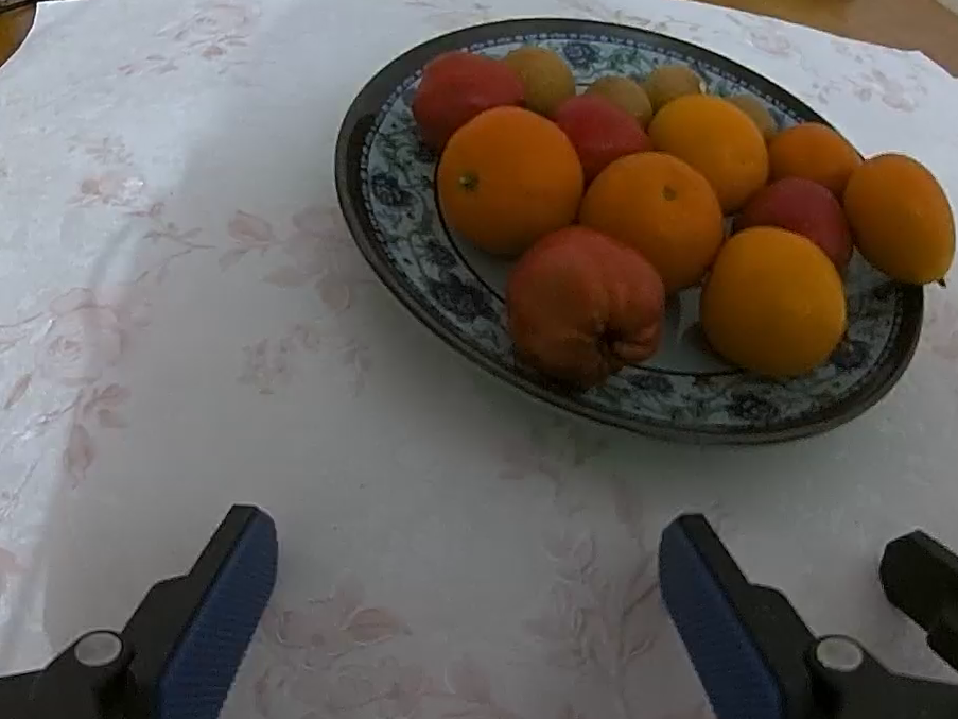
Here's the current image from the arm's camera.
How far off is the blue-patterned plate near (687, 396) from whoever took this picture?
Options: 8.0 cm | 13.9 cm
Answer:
13.9 cm
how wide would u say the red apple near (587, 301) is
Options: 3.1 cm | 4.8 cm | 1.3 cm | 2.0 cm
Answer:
3.1 cm
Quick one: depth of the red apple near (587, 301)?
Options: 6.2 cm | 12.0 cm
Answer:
12.0 cm
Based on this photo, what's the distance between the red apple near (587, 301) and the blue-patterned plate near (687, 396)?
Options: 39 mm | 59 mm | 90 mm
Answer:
39 mm
